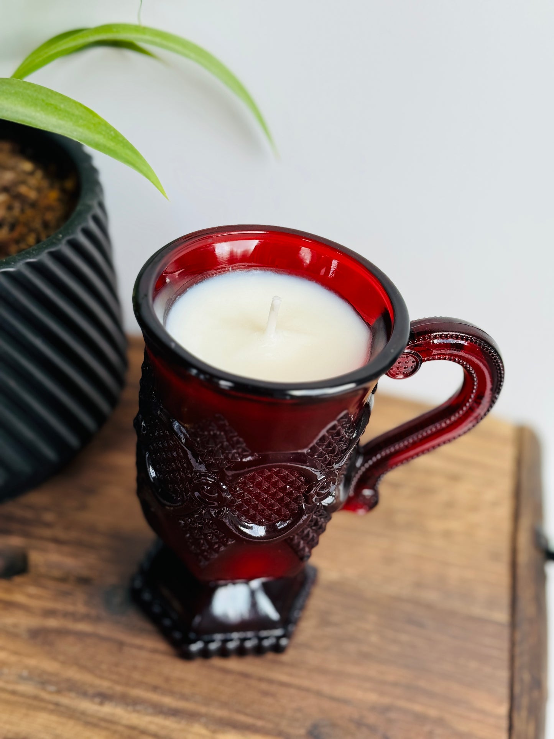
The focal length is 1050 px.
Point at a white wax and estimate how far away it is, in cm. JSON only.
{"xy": [264, 338], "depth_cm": 32.1}
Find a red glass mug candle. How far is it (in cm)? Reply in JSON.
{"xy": [272, 442], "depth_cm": 30.9}
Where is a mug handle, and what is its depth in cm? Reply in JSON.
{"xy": [440, 417], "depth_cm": 35.8}
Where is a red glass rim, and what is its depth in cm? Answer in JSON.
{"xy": [275, 261], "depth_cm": 34.7}
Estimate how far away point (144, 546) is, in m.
0.41
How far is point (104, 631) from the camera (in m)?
0.38
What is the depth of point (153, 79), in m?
0.41
